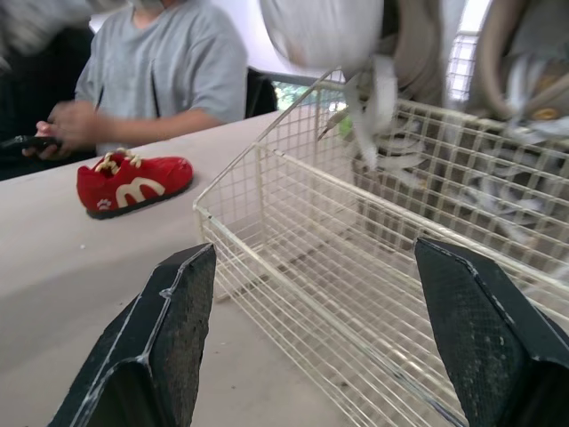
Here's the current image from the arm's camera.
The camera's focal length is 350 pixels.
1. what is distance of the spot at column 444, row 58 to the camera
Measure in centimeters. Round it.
The depth is 25cm.
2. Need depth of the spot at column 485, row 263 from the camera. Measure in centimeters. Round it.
Estimated at 8cm.
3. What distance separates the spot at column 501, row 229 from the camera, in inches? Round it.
That's 9in.
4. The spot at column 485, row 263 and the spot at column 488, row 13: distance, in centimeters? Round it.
roughly 19cm
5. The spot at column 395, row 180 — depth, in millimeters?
The camera is 285mm from the spot at column 395, row 180.
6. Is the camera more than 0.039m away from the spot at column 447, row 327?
Yes.
